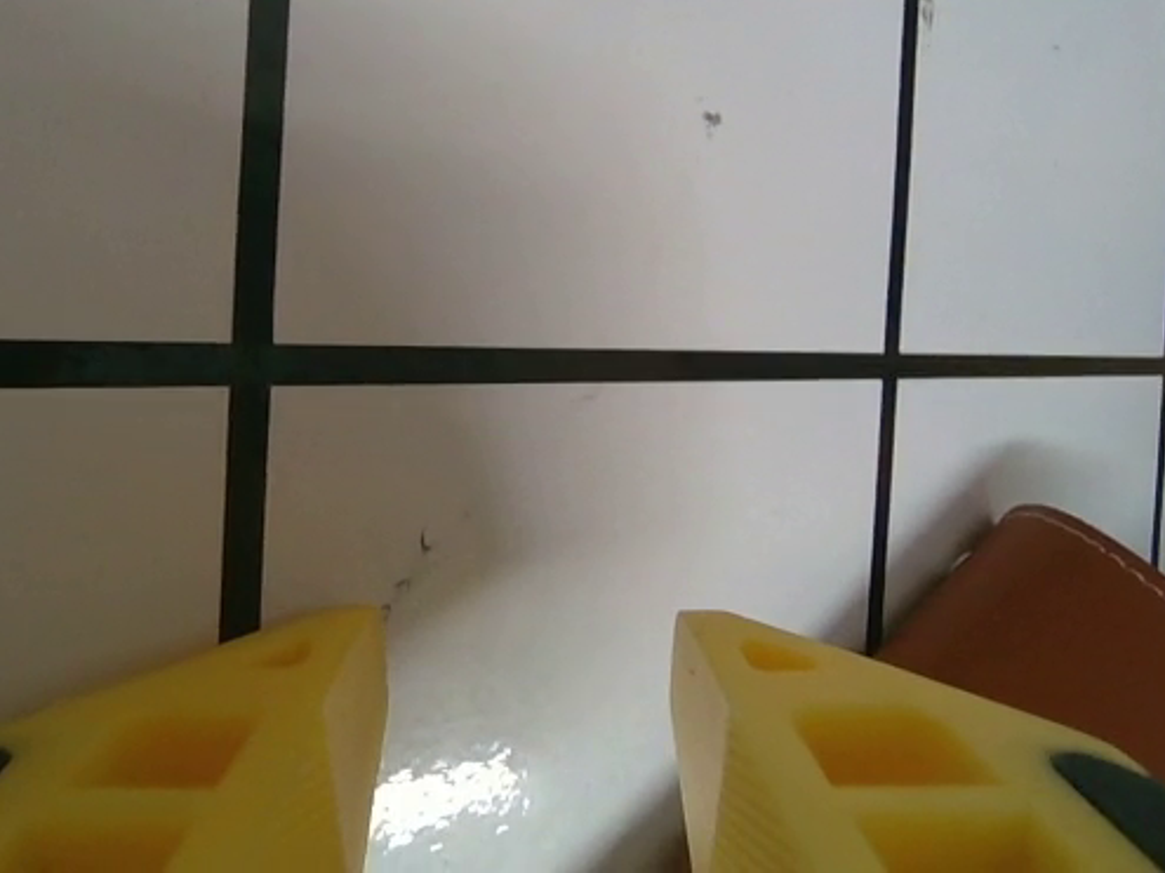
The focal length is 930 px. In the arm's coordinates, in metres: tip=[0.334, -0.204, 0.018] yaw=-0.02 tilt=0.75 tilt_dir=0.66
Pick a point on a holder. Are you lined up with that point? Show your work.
Holder: pixel (1083, 627)
Spot straight below the gripper: (473, 624)
Offset right in the image ≈ 0.083 m
Offset up in the image ≈ -0.010 m
Image right, in the arm's axes = (cos(yaw), sin(yaw)) = (cos(-0.02), sin(-0.02)) = (1.000, -0.020)
Image up, in the arm's axes = (-sin(yaw), cos(yaw)) = (0.020, 1.000)
Move = offset right × image right + offset up × image up = 0.083 × (1.000, -0.020) + (-0.010) × (0.020, 1.000) = (0.083, -0.012) m
Goal = tip + move = (0.334, -0.204) + (0.083, -0.012) = (0.417, -0.216) m
Distance to move = √(0.083² + (-0.012)²) = 0.084 m
Lined up (within 0.02 m)? 0.084 ≥ 0.02, so no
